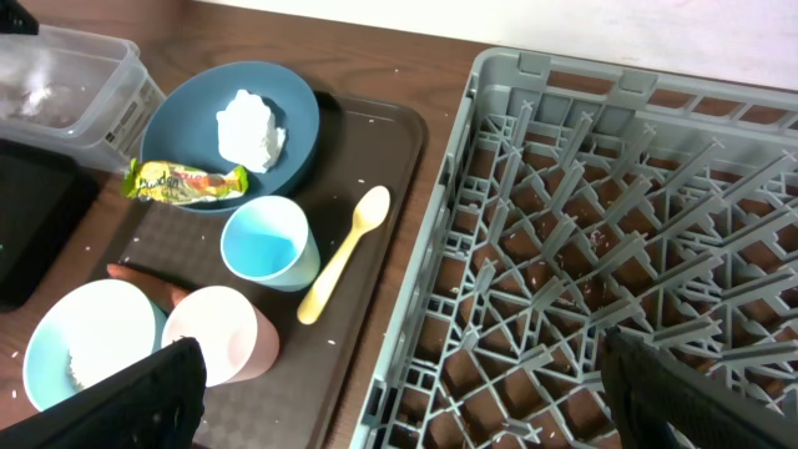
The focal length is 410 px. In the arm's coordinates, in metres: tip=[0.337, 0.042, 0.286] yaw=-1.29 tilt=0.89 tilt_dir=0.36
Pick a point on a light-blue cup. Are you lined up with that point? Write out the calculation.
Light-blue cup: at (269, 250)
Going straight down, the gripper lands at: (427, 408)
Gap right in the picture ≈ -0.147 m
Gap up in the picture ≈ 0.138 m
Picture right, in the arm's axes = (cos(yaw), sin(yaw)) = (cos(-1.29), sin(-1.29)) = (0.277, -0.961)
Picture up, in the arm's axes = (-sin(yaw), cos(yaw)) = (0.961, 0.277)
Move = gap right × picture right + gap up × picture up = -0.147 × (0.277, -0.961) + 0.138 × (0.961, 0.277) = (0.092, 0.179) m
New position = tip + move = (0.337, 0.042) + (0.092, 0.179) = (0.429, 0.221) m
Length of the move = √(0.092² + 0.179²) = 0.201 m
Lined up (within 0.02 m)? 0.201 ≥ 0.02, so no
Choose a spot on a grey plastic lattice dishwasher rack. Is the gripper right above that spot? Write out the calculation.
Grey plastic lattice dishwasher rack: at (611, 217)
Going straight down, the gripper lands at: (427, 408)
Gap right in the picture ≈ 0.185 m
Gap up in the picture ≈ 0.167 m
Picture right, in the arm's axes = (cos(yaw), sin(yaw)) = (cos(-1.29), sin(-1.29)) = (0.277, -0.961)
Picture up, in the arm's axes = (-sin(yaw), cos(yaw)) = (0.961, 0.277)
Move = gap right × picture right + gap up × picture up = 0.185 × (0.277, -0.961) + 0.167 × (0.961, 0.277) = (0.212, -0.132) m
New position = tip + move = (0.337, 0.042) + (0.212, -0.132) = (0.549, -0.090) m
Length of the move = √(0.212² + (-0.132)²) = 0.250 m
Lined up (within 0.02 m)? 0.250 ≥ 0.02, so no
